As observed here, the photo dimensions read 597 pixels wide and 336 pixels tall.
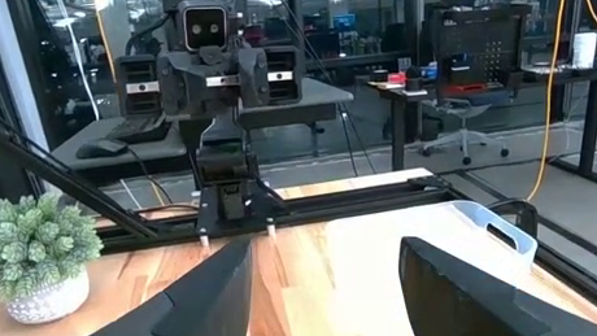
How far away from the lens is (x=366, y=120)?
3602 mm

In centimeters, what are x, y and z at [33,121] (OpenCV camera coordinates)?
(-191.5, -33.6, 299.4)

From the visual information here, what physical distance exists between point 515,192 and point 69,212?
286.7 cm

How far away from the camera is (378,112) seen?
3.58 m

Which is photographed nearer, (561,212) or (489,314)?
(489,314)

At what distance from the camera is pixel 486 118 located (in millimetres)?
3689

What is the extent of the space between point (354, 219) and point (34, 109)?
3169mm

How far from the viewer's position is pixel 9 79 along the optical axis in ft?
9.25

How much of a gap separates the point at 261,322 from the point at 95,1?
362.5 cm

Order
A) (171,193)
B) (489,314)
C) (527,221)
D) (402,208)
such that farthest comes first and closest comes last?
(171,193), (402,208), (527,221), (489,314)

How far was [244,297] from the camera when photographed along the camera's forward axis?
0.09m

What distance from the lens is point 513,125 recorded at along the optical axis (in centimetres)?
371.3

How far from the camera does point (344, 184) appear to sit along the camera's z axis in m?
0.80

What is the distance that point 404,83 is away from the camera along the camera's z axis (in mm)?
2556

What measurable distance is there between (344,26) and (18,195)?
10.518 feet

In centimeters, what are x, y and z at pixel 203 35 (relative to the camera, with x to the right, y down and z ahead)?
(-9.6, -13.3, 42.3)

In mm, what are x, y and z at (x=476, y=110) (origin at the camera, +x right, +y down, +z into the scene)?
(1535, -489, 3631)

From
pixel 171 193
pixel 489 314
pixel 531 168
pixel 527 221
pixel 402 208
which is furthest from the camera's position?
pixel 531 168

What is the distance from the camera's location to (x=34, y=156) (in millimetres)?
586

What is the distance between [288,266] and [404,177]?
1.124 ft

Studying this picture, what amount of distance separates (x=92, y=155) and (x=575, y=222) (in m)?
2.48

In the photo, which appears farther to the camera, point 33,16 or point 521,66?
point 33,16
